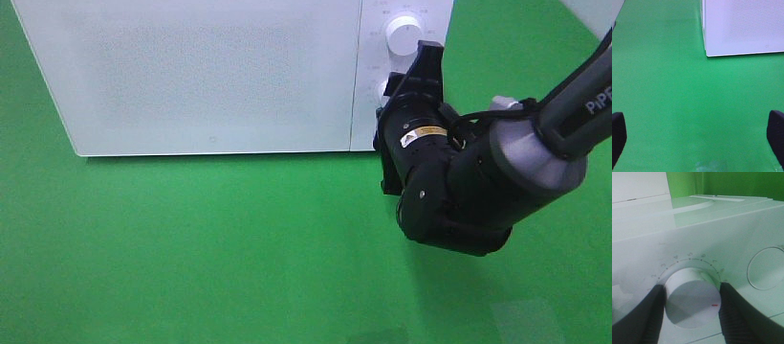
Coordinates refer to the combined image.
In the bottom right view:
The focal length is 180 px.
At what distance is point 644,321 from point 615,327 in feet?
0.04

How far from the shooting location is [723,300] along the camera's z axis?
4.09 inches

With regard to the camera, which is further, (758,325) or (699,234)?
(699,234)

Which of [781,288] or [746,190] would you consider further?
[746,190]

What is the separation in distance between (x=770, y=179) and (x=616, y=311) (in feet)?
0.57

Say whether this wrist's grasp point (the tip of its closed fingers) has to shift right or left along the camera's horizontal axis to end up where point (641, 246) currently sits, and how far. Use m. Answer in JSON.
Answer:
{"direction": "left", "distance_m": 0.027}

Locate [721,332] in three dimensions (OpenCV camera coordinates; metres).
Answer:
(0.013, 0.041, 0.101)

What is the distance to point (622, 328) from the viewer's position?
0.222ft

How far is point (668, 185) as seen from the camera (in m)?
0.72

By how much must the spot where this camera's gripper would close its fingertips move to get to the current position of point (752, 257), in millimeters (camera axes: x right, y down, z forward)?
(44, -28, 6)

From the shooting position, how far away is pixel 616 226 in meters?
0.14

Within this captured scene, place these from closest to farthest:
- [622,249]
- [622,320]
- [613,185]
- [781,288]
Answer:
[622,320]
[622,249]
[781,288]
[613,185]

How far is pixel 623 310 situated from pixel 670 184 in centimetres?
69.5

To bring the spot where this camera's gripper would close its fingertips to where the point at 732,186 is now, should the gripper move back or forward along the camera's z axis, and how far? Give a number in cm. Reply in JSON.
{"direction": "forward", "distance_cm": 12.3}

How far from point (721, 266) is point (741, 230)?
1.08 inches

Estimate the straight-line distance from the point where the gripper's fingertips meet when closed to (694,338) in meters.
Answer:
0.04

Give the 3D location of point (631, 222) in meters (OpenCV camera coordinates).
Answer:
(-0.056, -0.031, 0.149)

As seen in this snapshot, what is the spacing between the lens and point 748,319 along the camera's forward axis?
0.267 ft

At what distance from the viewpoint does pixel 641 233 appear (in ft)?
0.35

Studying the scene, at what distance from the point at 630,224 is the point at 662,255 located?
2.02 inches

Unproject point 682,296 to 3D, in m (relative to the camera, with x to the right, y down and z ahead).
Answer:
(-0.009, 0.022, 0.103)

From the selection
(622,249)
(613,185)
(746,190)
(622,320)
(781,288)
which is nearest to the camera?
(622,320)

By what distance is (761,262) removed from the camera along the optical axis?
0.13m

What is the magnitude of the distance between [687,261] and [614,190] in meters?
0.69

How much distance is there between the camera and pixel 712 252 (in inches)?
4.58

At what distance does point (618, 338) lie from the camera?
6.1 centimetres

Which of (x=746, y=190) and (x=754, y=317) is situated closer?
(x=754, y=317)
